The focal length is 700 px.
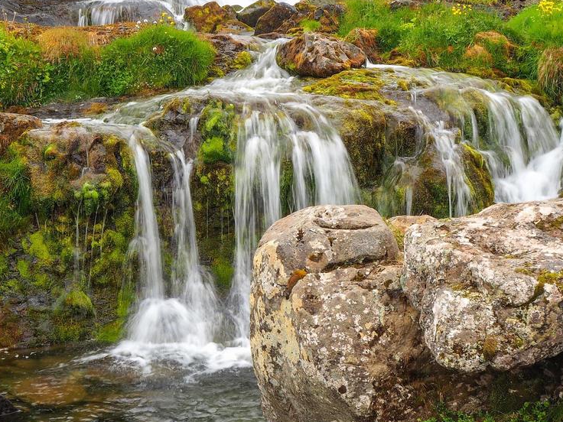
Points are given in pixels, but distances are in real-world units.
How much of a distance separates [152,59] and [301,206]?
5065mm

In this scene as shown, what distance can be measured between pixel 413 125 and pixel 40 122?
20.1 feet

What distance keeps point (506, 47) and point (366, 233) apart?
11.3 meters

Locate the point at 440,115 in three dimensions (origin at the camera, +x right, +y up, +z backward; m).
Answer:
(2.86, 1.73, -12.56)

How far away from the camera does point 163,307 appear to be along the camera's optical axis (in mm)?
10186

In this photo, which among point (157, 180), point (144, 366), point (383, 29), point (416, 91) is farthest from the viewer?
point (383, 29)

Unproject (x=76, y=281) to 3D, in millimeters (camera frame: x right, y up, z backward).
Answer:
(-2952, -1010, -10138)

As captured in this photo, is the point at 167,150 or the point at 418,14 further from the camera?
the point at 418,14

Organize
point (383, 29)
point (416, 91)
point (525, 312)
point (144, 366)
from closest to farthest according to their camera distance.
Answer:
1. point (525, 312)
2. point (144, 366)
3. point (416, 91)
4. point (383, 29)

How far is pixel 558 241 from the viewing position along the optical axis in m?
4.65

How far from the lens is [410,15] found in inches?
679

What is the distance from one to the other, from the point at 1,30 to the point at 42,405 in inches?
345

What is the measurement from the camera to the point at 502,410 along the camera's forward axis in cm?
473

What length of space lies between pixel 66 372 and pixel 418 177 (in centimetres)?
606

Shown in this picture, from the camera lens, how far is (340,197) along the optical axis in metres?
11.1

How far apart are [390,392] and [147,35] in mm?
10861

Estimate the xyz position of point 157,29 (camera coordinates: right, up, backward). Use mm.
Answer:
(-2560, 3736, -14066)

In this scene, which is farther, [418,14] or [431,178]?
[418,14]

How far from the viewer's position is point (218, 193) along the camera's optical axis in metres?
10.8

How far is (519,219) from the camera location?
4969 millimetres

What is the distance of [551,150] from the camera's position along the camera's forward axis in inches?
514

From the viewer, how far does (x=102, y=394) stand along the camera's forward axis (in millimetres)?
8029
